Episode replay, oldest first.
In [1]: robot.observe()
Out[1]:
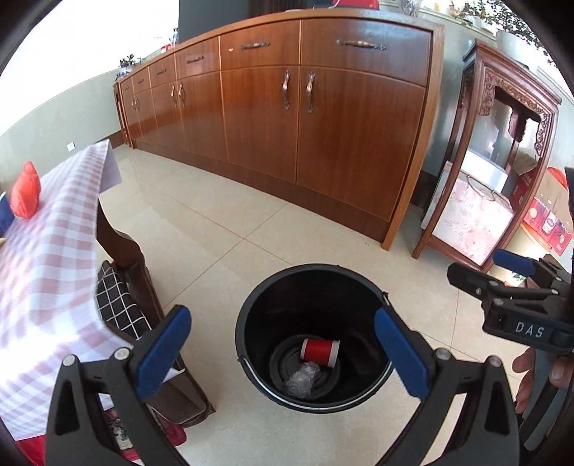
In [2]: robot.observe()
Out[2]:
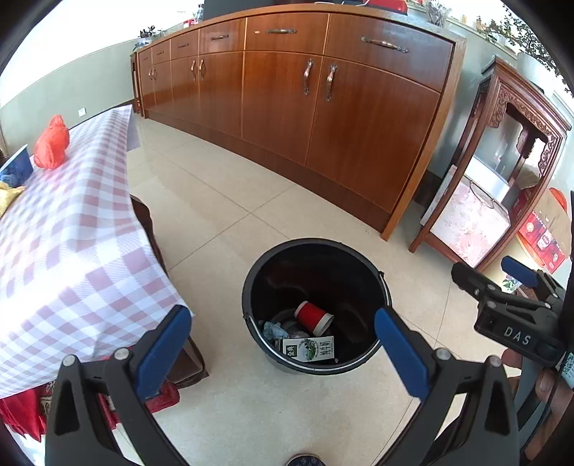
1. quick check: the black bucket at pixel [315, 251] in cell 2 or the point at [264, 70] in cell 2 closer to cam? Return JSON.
{"estimate": "black bucket at pixel [315, 251] in cell 2"}
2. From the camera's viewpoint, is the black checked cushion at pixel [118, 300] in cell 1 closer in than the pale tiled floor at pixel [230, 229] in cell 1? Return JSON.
{"estimate": true}
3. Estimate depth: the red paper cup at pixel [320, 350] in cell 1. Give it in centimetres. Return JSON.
{"estimate_cm": 43.4}
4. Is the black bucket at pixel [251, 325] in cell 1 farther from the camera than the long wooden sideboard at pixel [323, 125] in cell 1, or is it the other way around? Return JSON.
{"estimate": "long wooden sideboard"}
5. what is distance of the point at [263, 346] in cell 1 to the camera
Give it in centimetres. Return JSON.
{"estimate_cm": 42.6}
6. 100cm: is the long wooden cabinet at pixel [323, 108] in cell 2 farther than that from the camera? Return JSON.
{"estimate": false}
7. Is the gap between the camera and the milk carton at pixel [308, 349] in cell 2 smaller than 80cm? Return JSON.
{"estimate": true}
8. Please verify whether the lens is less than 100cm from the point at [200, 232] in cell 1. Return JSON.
{"estimate": true}
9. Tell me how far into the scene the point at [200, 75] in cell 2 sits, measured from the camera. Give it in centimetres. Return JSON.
{"estimate_cm": 86.8}
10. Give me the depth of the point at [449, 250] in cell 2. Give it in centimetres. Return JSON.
{"estimate_cm": 63.4}
